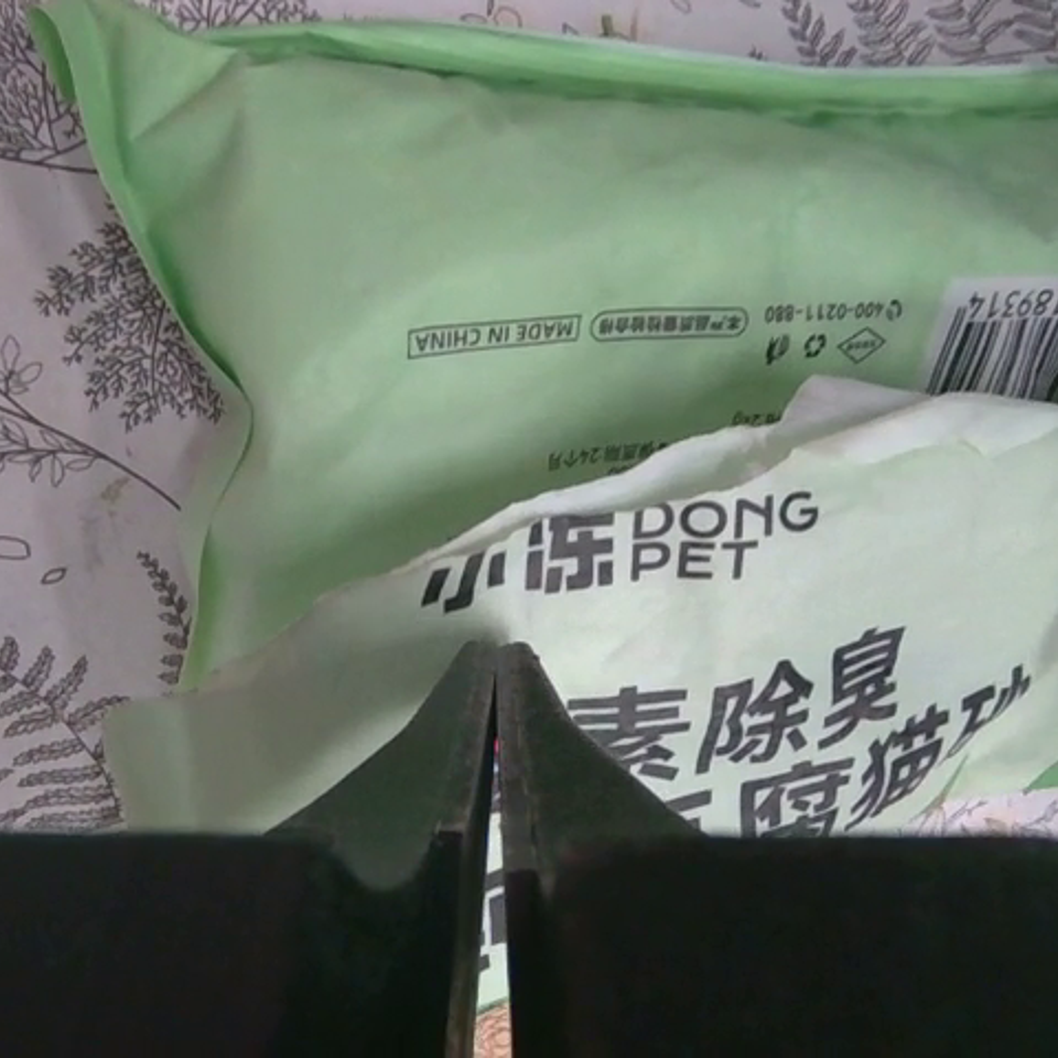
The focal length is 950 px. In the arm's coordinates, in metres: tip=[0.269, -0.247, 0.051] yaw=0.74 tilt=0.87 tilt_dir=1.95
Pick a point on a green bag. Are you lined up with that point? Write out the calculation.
Green bag: pixel (516, 247)
Going straight down, the gripper lands at: (413, 616)
Offset right in the image ≈ 0.003 m
Offset up in the image ≈ 0.065 m
Image right, in the arm's axes = (cos(yaw), sin(yaw)) = (cos(0.74), sin(0.74)) = (0.738, 0.674)
Image up, in the arm's axes = (-sin(yaw), cos(yaw)) = (-0.674, 0.738)
Move = offset right · image right + offset up · image up = 0.003 · (0.738, 0.674) + 0.065 · (-0.674, 0.738) = (-0.042, 0.050) m
New position = tip + move = (0.269, -0.247) + (-0.042, 0.050) = (0.227, -0.197) m
Distance to move = √((-0.042)² + 0.050²) = 0.065 m
Lined up (within 0.02 m)? 0.065 ≥ 0.02, so no
